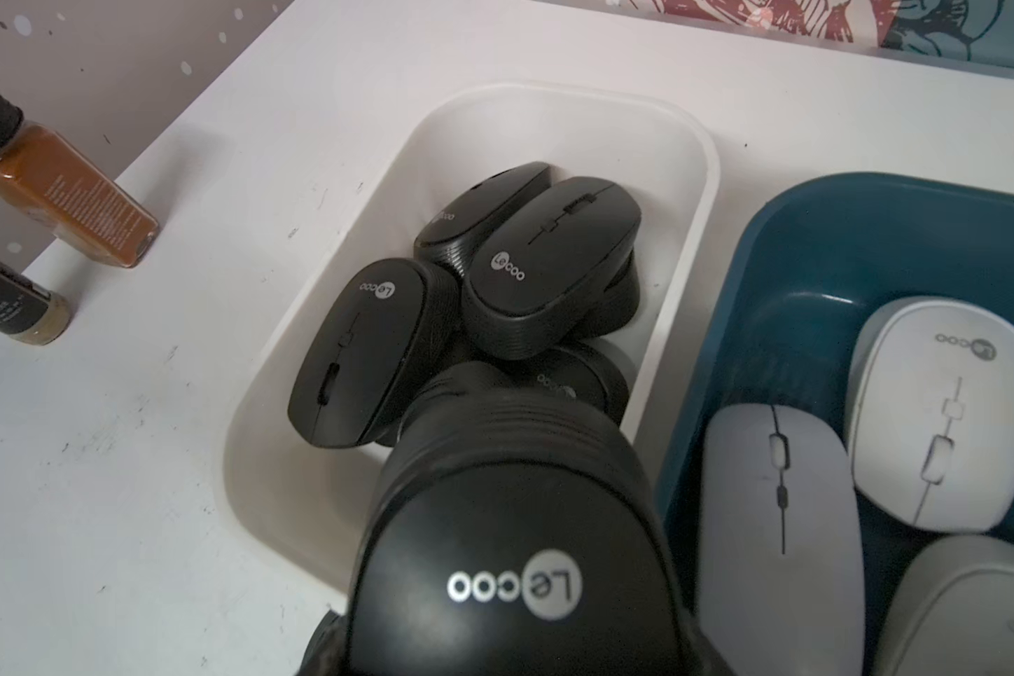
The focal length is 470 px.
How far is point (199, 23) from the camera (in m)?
0.467
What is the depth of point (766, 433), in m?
0.197
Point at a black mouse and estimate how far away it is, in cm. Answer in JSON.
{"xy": [373, 354], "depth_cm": 20.3}
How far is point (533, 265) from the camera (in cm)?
20.7
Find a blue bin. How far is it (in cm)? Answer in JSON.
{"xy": [858, 241], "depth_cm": 20.5}
